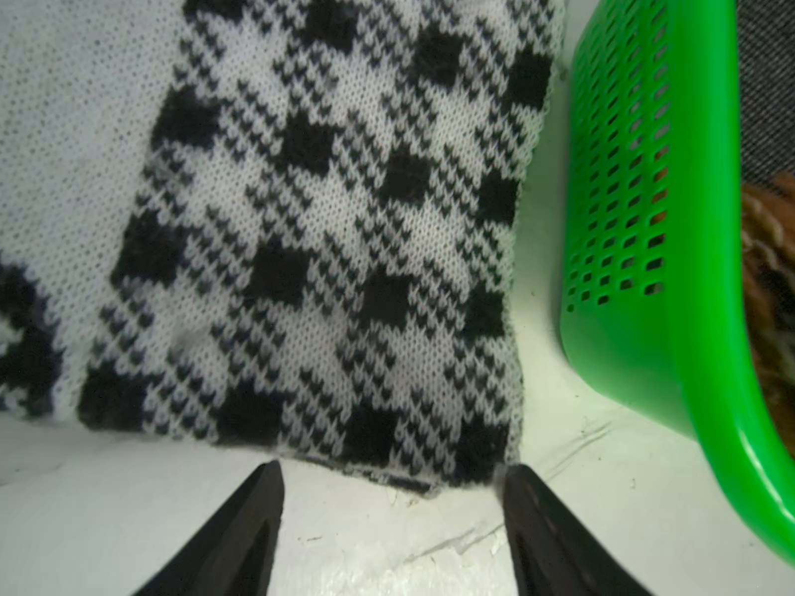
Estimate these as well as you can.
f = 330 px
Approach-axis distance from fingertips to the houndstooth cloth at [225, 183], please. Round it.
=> 5 centimeters
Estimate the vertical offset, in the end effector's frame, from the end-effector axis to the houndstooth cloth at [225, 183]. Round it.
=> 7 centimeters up
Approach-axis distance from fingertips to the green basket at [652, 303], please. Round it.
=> 3 centimeters
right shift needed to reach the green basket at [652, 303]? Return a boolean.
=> true
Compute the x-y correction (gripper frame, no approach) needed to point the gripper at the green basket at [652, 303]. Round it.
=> 8 centimeters right, then 4 centimeters up
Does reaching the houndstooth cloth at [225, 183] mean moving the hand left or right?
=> left
